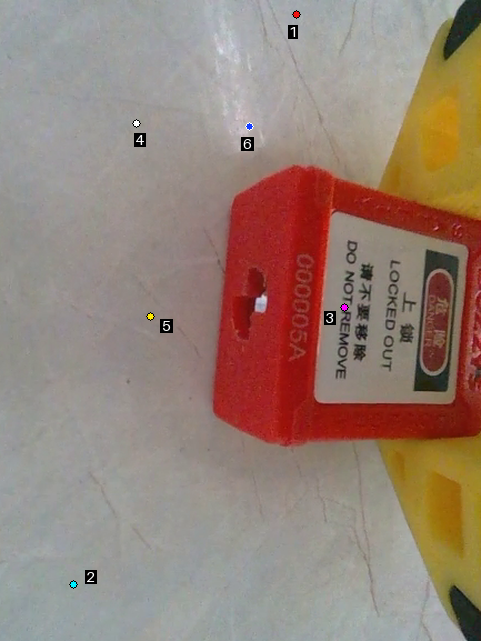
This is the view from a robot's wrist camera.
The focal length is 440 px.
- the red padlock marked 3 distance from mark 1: 0.059 m
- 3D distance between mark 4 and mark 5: 0.030 m
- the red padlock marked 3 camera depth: 0.062 m
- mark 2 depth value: 0.065 m
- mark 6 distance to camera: 0.078 m
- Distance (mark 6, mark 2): 0.081 m
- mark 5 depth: 0.070 m
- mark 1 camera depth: 0.082 m
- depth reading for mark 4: 0.069 m
